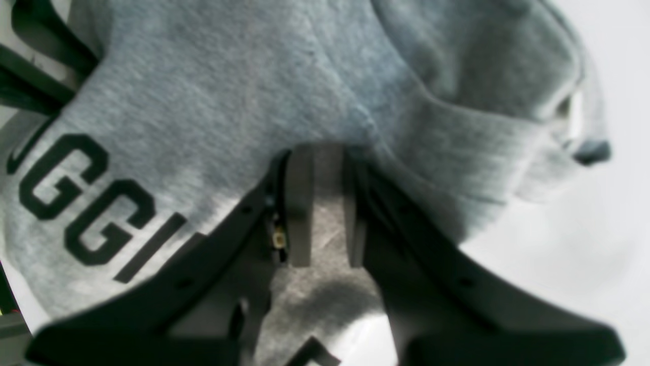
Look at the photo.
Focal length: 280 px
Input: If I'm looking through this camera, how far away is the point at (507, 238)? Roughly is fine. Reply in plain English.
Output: Looks like 12 centimetres.
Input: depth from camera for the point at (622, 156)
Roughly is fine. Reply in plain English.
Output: The camera is 11 centimetres from the point at (622, 156).
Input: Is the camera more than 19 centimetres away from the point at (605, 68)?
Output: No.
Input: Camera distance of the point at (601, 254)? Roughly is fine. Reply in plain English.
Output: Depth: 11 centimetres.
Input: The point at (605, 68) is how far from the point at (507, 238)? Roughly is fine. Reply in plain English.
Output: roughly 8 centimetres
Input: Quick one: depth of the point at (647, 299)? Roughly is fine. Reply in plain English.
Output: It's about 11 centimetres away.
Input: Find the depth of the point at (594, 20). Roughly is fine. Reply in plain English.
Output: About 12 centimetres.
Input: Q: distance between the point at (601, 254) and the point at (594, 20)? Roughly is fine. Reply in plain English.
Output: Somewhere around 10 centimetres.
